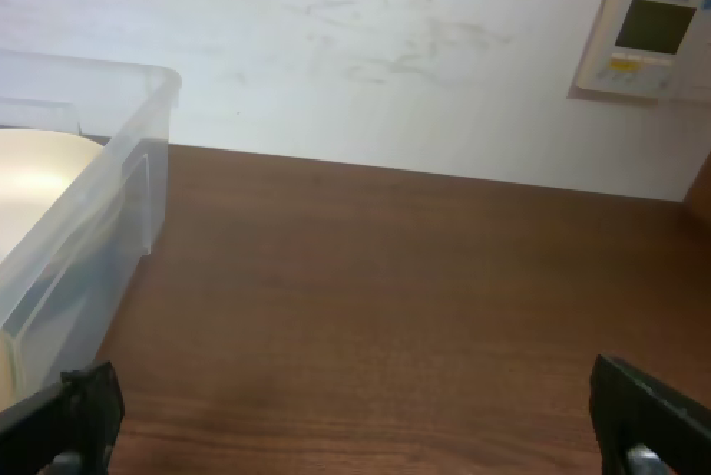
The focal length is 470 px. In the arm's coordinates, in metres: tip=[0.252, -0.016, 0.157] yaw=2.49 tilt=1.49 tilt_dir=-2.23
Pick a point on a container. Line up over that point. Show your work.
Container: at (25, 332)
Where the gripper would land: below the picture
Gap right in the picture ≈ -0.126 m
Gap up in the picture ≈ 0.078 m
Picture right, in the arm's axes = (cos(yaw), sin(yaw)) = (cos(2.49), sin(2.49)) = (-0.795, 0.606)
Picture up, in the arm's axes = (-sin(yaw), cos(yaw)) = (-0.606, -0.795)
Move = gap right × picture right + gap up × picture up = -0.126 × (-0.795, 0.606) + 0.078 × (-0.606, -0.795) = (0.053, -0.138) m
Goal = tip + move = (0.252, -0.016) + (0.053, -0.138) = (0.305, -0.154) m
Length of the move = √(0.053² + (-0.138)²) = 0.148 m
Already lined up (within 0.02 m)? 0.148 ≥ 0.02, so no
